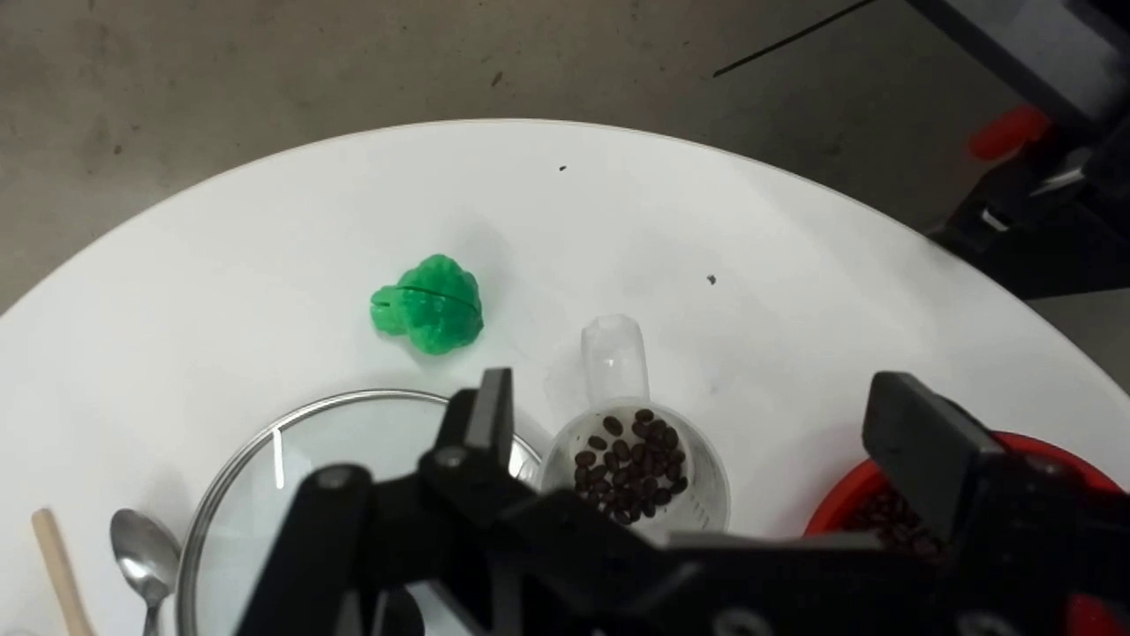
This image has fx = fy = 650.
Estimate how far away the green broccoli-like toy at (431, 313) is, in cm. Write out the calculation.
Real size: about 4.8 cm
Opposite edges: (405, 273), (455, 349)
Size in pixels = sqrt((455 - 405)^2 + (349 - 273)^2) = 91 px
Distance from the camera = focal length * real size / size in pixels = 650 * 4.8 / 91 = 34.3 cm
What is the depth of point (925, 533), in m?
0.349
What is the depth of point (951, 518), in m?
0.129
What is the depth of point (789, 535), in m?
0.358
